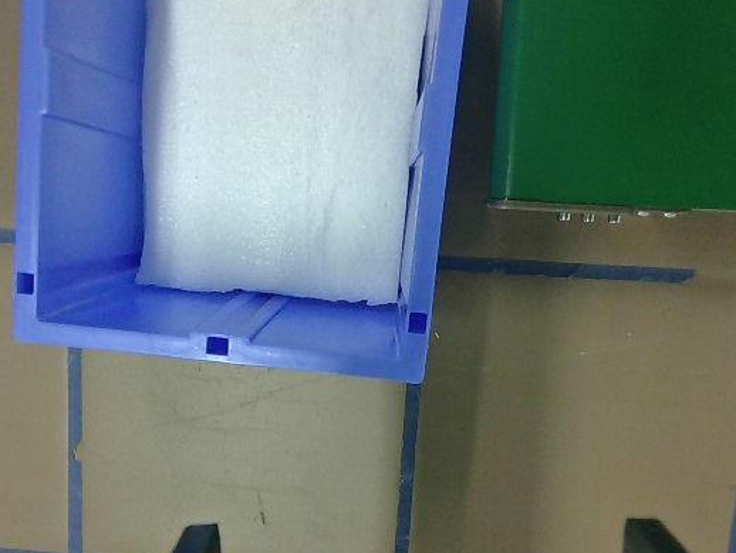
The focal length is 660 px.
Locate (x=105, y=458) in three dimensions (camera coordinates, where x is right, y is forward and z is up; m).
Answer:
(-0.189, 0.469, -0.131)

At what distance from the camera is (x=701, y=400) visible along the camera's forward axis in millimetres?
456

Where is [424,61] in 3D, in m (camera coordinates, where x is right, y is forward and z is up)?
(0.033, 0.398, 0.128)

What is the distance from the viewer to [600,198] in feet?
1.212

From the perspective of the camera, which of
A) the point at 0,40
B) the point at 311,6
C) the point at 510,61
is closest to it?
the point at 510,61

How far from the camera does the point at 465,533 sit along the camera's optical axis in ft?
1.541

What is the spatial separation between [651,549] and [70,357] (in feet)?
1.396

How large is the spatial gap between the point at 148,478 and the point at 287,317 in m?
0.189

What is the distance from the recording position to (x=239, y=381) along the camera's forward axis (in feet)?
1.511

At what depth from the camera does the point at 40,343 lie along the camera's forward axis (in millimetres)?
318

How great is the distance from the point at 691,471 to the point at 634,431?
0.051 meters

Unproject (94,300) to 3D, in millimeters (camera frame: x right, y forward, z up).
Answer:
(-152, 366, -13)

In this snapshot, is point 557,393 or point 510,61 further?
point 557,393

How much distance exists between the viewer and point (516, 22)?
0.364 meters

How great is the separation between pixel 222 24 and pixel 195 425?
0.267m

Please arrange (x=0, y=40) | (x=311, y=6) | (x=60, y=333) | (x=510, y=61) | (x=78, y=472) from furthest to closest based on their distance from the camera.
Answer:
(x=78, y=472)
(x=0, y=40)
(x=311, y=6)
(x=510, y=61)
(x=60, y=333)

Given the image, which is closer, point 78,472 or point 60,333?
point 60,333

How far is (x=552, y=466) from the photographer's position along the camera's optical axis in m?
0.463

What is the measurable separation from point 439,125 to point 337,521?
11.91 inches

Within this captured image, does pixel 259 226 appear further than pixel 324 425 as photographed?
No

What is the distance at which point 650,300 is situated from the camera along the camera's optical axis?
0.449m

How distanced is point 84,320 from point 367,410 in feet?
0.675

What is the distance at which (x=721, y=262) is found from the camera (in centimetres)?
44.5
